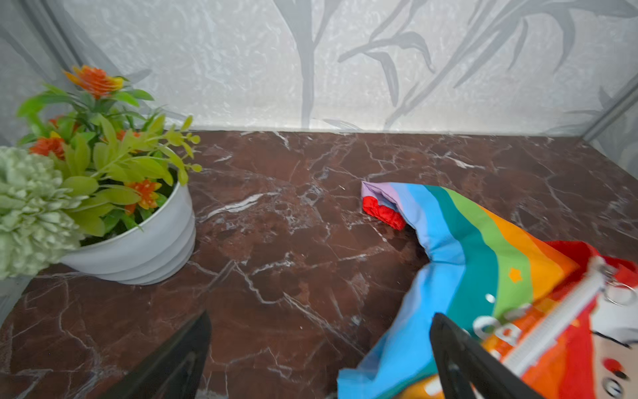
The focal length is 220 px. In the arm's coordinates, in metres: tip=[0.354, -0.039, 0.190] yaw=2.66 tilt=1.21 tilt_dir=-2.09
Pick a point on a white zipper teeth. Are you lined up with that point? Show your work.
White zipper teeth: at (523, 356)
Where the gripper would land if lowered vertically: (298, 382)
Gap right in the image ~ 0.201 m
Gap up in the image ~ 0.010 m
Image right, in the arm's axes = (cos(yaw), sin(yaw)) = (cos(2.66), sin(2.66)) = (-0.886, 0.463)
Image up, in the arm's axes = (-sin(yaw), cos(yaw)) = (-0.463, -0.886)
Move = gap right * image right + gap up * image up = 0.201 * (-0.886, 0.463) + 0.010 * (-0.463, -0.886) = (-0.183, 0.084) m
Target = tip + move = (0.354, -0.039) + (-0.183, 0.084) = (0.171, 0.045) m
Distance to move = sqrt((-0.183)**2 + 0.084**2) = 0.201 m
Lined up (within 0.02 m)? 0.201 >= 0.02, so no
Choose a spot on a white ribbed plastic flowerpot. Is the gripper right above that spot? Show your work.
White ribbed plastic flowerpot: at (147, 254)
Where the gripper would land if lowered vertically: (298, 382)
Gap right in the image ~ -0.149 m
Gap up in the image ~ 0.082 m
Image right, in the arm's axes = (cos(yaw), sin(yaw)) = (cos(2.66), sin(2.66)) = (-0.886, 0.463)
Image up, in the arm's axes = (-sin(yaw), cos(yaw)) = (-0.463, -0.886)
Move = gap right * image right + gap up * image up = -0.149 * (-0.886, 0.463) + 0.082 * (-0.463, -0.886) = (0.094, -0.142) m
Target = tip + move = (0.354, -0.039) + (0.094, -0.142) = (0.448, -0.181) m
Distance to move = sqrt(0.094**2 + (-0.142)**2) = 0.170 m
Lined up (within 0.02 m)? 0.170 >= 0.02, so no
